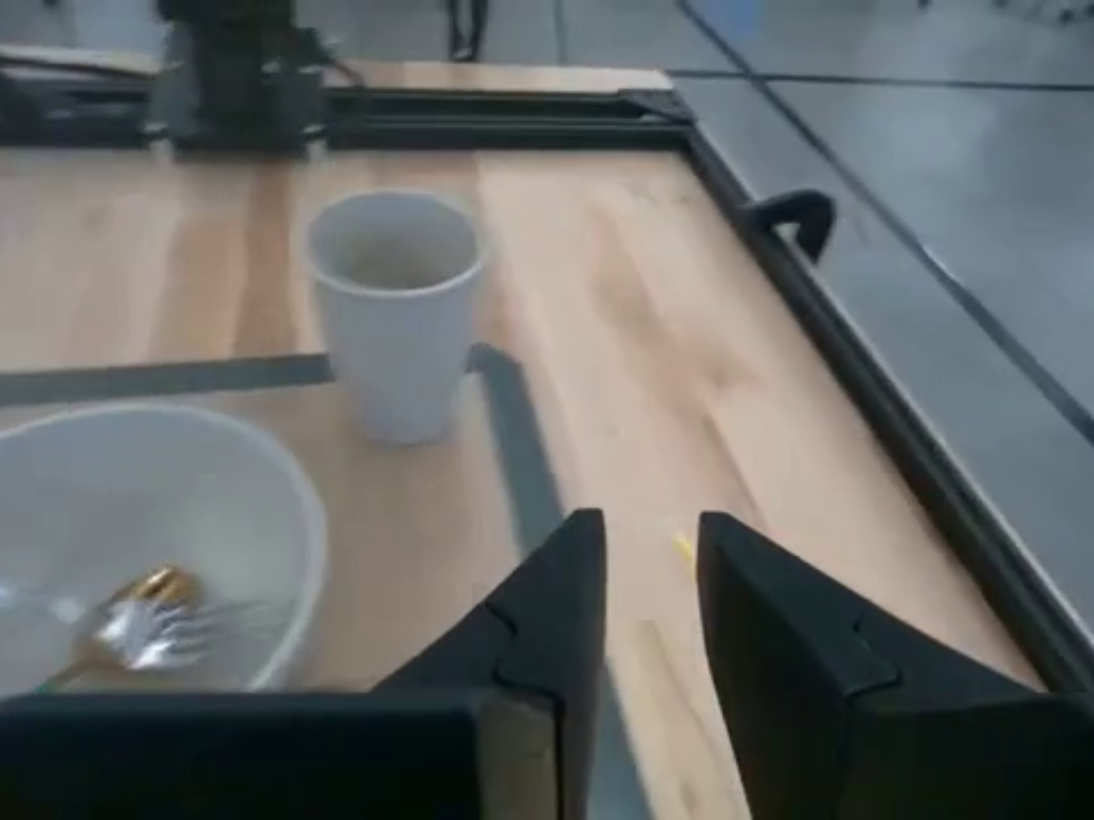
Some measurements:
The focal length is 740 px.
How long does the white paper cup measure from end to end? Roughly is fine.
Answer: In the real world, the longest dimension of the white paper cup is about 124 mm.
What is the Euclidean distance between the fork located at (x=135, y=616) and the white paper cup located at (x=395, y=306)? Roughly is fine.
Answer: Measured point to point, the fork and the white paper cup are 155 mm apart.
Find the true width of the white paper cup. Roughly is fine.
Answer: Width-wise, the white paper cup comes in at 67 mm.
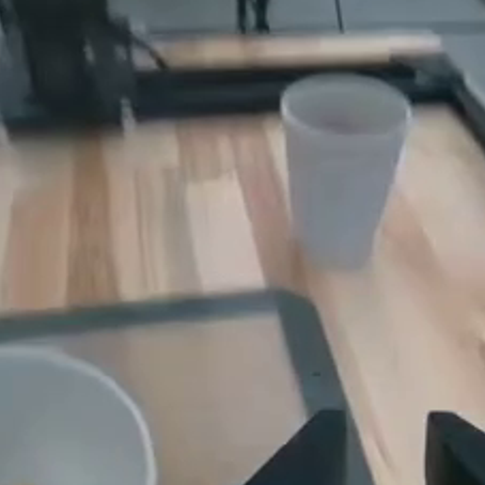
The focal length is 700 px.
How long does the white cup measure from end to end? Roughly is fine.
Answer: In the real world, the longest dimension of the white cup is about 130 mm.
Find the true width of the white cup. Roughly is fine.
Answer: Width-wise, the white cup comes in at 69 mm.
